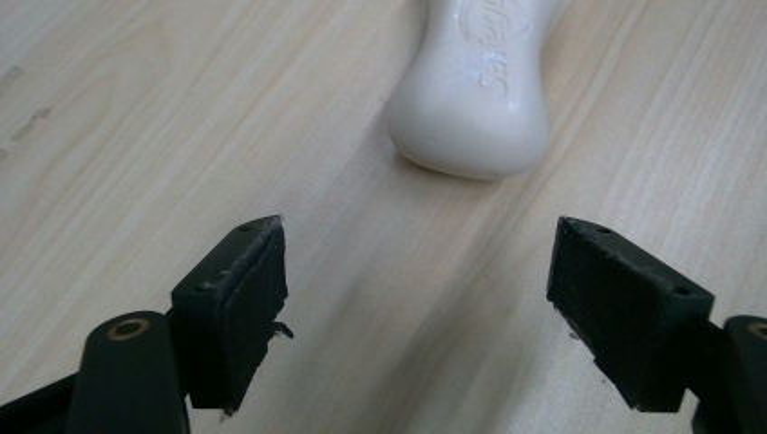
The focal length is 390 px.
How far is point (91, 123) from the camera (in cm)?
15.7
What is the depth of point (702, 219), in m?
0.135
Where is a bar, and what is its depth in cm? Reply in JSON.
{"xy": [471, 100], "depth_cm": 11.6}
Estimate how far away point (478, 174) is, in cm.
12.4
